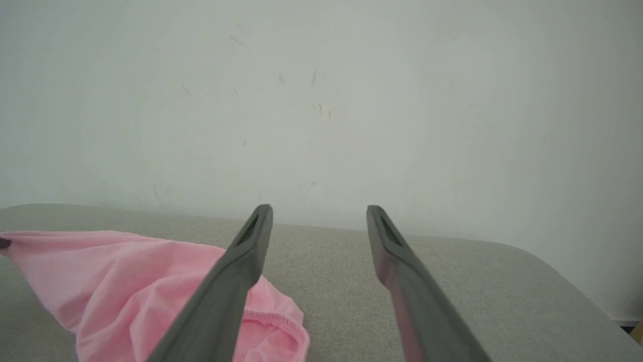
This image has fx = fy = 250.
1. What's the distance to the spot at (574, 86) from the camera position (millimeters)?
Around 438 mm.
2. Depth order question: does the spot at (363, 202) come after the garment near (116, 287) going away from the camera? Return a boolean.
True
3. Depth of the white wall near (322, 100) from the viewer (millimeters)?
Around 484 mm.
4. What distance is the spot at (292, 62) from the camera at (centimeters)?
Around 46.2 cm.
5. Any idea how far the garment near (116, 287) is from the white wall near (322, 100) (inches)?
Around 16.2 in.
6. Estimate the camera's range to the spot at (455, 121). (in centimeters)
Around 47.8 cm.
